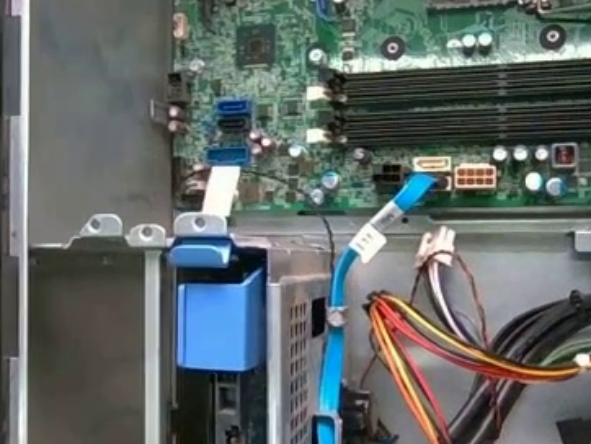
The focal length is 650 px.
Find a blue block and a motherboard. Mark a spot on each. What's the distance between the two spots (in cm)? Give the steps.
Blue block: pixel (219, 315), depth ≈ 19.8 cm
Motherboard: pixel (394, 15), depth ≈ 32.6 cm
Gap in the image plane ≈ 15.8 cm
Depth gap = 32.6 - 19.8 = 12.8 cm
Distance = sqrt(gap in the image plane^2 + depth gap^2) = sqrt(15.8^2 + 12.8^2) = 20.3 cm
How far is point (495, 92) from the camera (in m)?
0.307
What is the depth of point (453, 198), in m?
0.317
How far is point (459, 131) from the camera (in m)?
0.311
